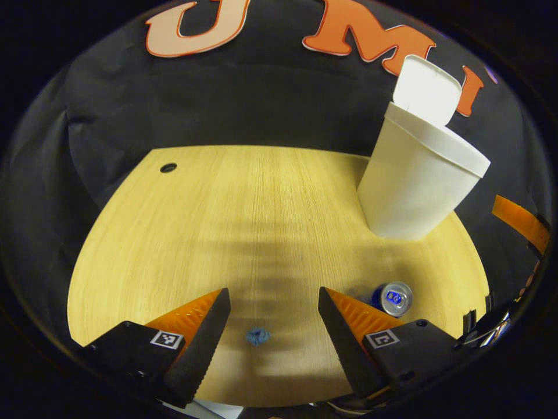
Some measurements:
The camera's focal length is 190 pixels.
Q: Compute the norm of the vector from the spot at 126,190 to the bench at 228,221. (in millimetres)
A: about 312 mm
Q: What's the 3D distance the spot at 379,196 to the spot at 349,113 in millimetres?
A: about 298 mm
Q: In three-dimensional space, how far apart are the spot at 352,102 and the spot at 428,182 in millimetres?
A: about 338 mm
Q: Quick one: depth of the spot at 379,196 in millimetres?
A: about 334 mm
